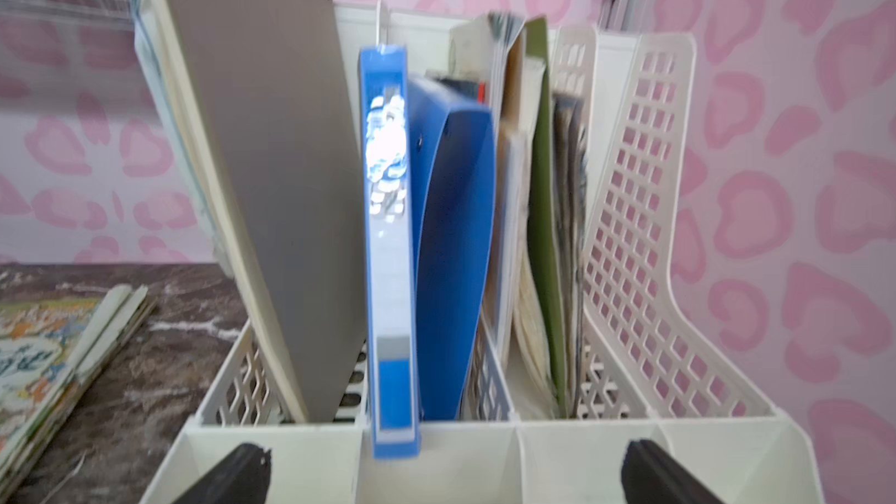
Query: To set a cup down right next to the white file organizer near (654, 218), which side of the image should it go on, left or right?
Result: right
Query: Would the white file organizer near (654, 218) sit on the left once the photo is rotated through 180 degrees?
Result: yes
